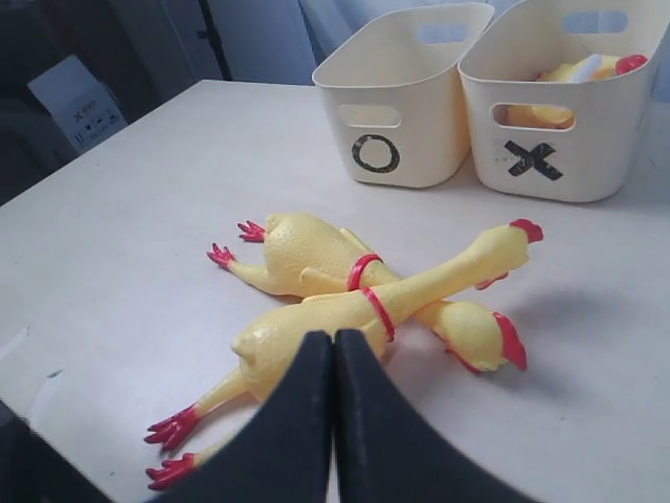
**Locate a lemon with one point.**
I don't see the lemon anywhere in the frame.

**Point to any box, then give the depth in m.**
(79, 100), 1.654 m

